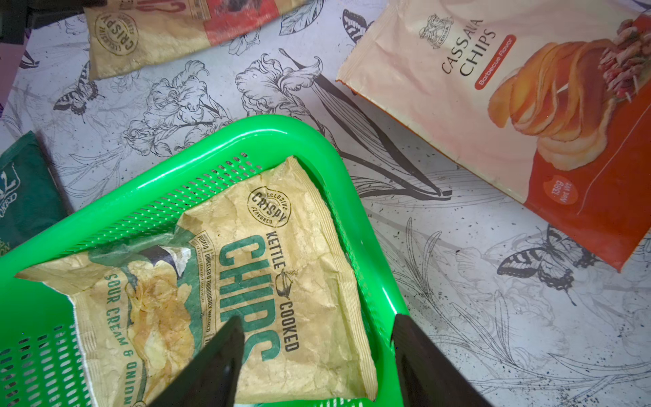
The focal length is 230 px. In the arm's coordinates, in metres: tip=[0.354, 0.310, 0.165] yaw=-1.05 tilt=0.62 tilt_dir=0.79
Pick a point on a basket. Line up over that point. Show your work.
Basket: at (209, 177)
Spot straight below the gripper: (344, 275)
Offset right in the image ≈ -0.111 m
Offset up in the image ≈ 0.080 m
Image right, in the arm's axes = (cos(yaw), sin(yaw)) = (cos(-1.05), sin(-1.05)) = (0.498, -0.867)
Image up, in the arm's axes = (-sin(yaw), cos(yaw)) = (0.867, 0.498)
Move = offset right × image right + offset up × image up = -0.111 × (0.498, -0.867) + 0.080 × (0.867, 0.498) = (0.014, 0.136) m
New position = tip + move = (0.354, 0.310) + (0.014, 0.136) = (0.368, 0.446) m
Length of the move = √(0.014² + 0.136²) = 0.137 m
Lined up before moving (within 0.02 m)? 0.137 ≥ 0.02, so no
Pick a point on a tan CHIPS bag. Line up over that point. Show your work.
Tan CHIPS bag: at (249, 259)
Spot straight below the gripper: (344, 275)
Offset right in the image ≈ -0.100 m
Offset up in the image ≈ 0.010 m
Image right, in the arm's axes = (cos(yaw), sin(yaw)) = (cos(-1.05), sin(-1.05)) = (0.498, -0.867)
Image up, in the arm's axes = (-sin(yaw), cos(yaw)) = (0.867, 0.498)
Move = offset right × image right + offset up × image up = -0.100 × (0.498, -0.867) + 0.010 × (0.867, 0.498) = (-0.041, 0.092) m
New position = tip + move = (0.354, 0.310) + (-0.041, 0.092) = (0.313, 0.402) m
Length of the move = √((-0.041)² + 0.092²) = 0.101 m
Lined up before moving (within 0.02 m)? 0.101 ≥ 0.02, so no
